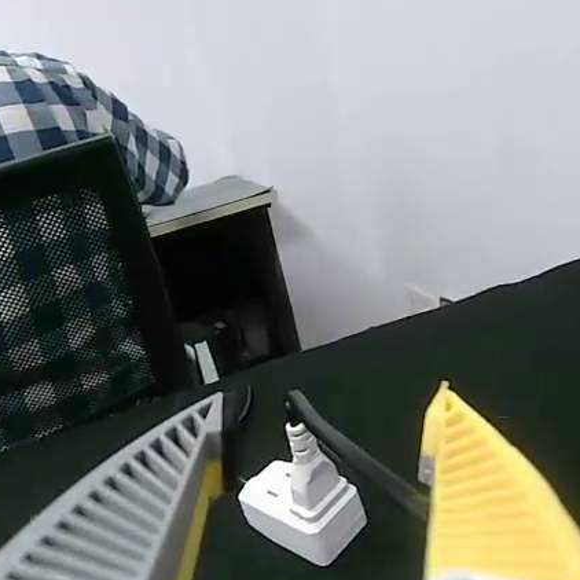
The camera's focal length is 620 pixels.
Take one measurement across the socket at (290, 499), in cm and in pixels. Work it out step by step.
Physical span ≈ 5.0 cm
Edges: (250, 478), (355, 535)
Span in the image = √((355 - 250)² + (535 - 478)²) = 119 px
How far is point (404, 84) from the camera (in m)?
1.31
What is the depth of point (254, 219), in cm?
153.6
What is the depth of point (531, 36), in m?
0.95
